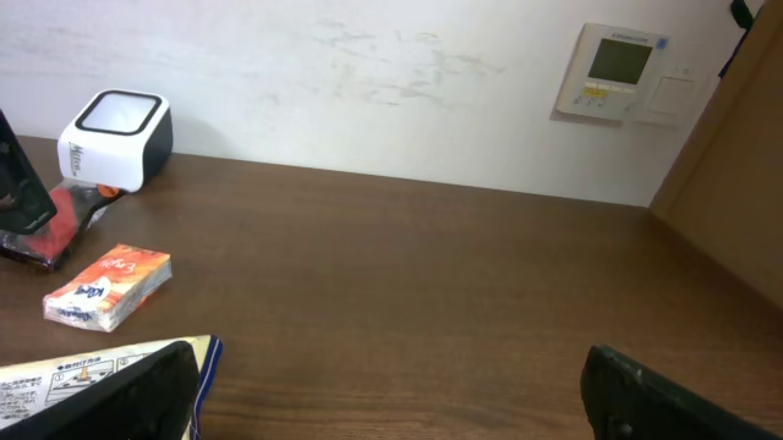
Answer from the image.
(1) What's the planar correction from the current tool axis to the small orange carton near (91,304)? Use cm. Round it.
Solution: 21 to the left, then 10 down
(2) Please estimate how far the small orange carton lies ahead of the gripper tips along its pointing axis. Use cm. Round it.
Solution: 16
